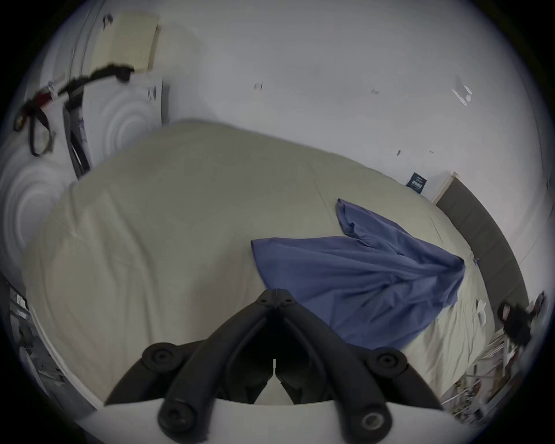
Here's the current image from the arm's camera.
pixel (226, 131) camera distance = 28 inches.
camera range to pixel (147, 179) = 13 inches.
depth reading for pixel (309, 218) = 15 inches.
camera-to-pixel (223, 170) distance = 17 inches.
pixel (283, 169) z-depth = 21 inches.
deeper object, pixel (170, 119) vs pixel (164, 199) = Pixel (170, 119).
